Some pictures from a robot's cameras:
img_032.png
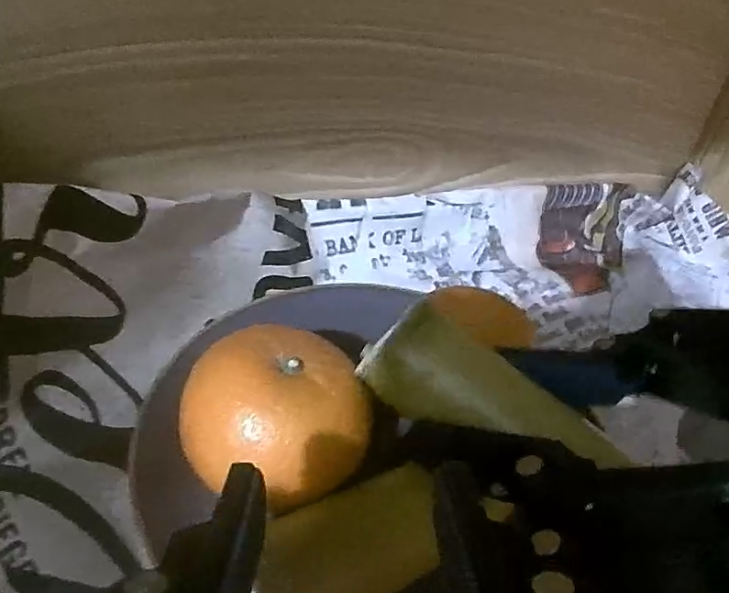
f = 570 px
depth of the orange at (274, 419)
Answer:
166 mm.
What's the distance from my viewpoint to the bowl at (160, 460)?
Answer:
184 mm.
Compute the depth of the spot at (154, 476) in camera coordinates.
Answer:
179 mm.
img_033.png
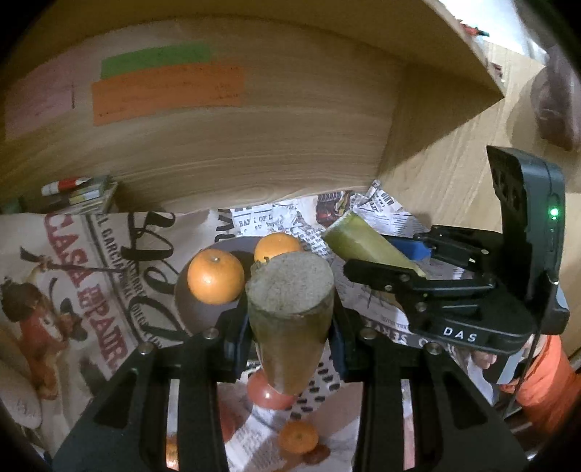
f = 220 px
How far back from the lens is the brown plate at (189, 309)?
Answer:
223 mm.
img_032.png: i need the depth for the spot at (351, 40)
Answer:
253 mm.
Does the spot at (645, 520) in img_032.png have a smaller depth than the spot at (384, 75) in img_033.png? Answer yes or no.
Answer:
Yes.
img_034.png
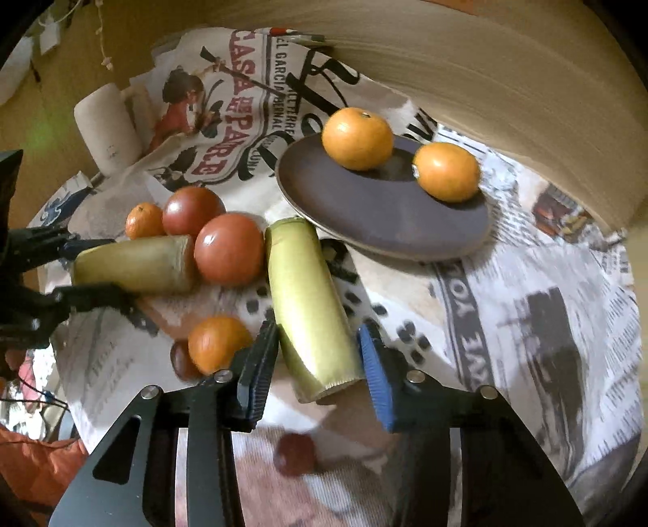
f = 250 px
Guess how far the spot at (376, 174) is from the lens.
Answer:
221 mm.
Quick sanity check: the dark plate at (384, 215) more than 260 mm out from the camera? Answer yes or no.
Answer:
No.
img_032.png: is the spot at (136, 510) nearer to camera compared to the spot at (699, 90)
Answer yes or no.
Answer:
Yes.
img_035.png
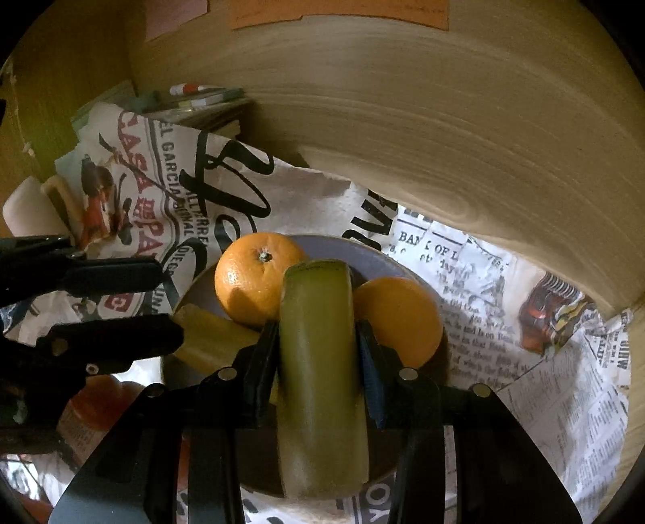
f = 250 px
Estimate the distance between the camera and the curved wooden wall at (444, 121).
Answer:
150 mm.
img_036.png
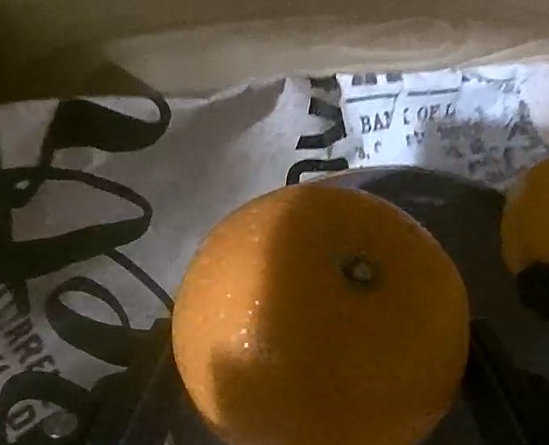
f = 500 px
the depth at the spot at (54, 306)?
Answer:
177 mm.
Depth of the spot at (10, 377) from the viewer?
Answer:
172 mm.
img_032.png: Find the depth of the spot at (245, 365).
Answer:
173 mm.
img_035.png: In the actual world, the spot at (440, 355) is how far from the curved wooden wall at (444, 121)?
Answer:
171 mm.
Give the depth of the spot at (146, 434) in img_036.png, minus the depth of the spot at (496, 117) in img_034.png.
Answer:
-119 mm.
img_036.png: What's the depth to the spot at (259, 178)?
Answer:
222 mm.
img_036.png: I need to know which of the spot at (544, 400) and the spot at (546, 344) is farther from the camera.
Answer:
The spot at (546, 344).
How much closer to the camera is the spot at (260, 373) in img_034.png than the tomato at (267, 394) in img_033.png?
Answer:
72 mm.
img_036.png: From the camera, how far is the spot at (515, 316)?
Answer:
184 mm.
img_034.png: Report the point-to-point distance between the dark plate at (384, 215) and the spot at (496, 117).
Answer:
220 mm.
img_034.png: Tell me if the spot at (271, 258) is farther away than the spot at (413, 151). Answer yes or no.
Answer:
No.
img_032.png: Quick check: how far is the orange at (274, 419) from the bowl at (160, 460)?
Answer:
53 mm.
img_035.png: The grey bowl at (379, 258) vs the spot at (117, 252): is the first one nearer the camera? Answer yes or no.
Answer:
Yes.
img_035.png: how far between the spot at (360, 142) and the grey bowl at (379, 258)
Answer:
106 mm.
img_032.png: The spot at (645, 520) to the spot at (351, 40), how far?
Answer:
236 mm.
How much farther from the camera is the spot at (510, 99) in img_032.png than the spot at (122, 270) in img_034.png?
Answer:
182 mm.
